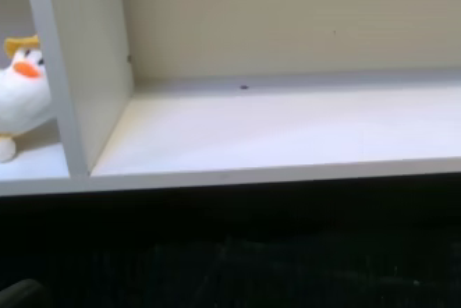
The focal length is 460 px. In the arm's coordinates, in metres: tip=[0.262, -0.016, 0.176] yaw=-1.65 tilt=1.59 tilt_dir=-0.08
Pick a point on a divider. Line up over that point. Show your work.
Divider: pixel (68, 36)
Where the gripper would land: below the image
Error right in the image ≈ -0.126 m
Error up in the image ≈ 0.206 m
Image right, in the arm's axes = (cos(yaw), sin(yaw)) = (cos(-1.65), sin(-1.65)) = (-0.079, -0.997)
Image up, in the arm's axes = (-sin(yaw), cos(yaw)) = (0.997, -0.079)
Move = error right · image right + error up · image up = -0.126 · (-0.079, -0.997) + 0.206 · (0.997, -0.079) = (0.215, 0.109) m
Target = tip + move = (0.262, -0.016) + (0.215, 0.109) = (0.477, 0.093) m
Distance to move = √(0.215² + 0.109²) = 0.241 m
Lined up to begin with (within 0.02 m)? 0.241 ≥ 0.02, so no
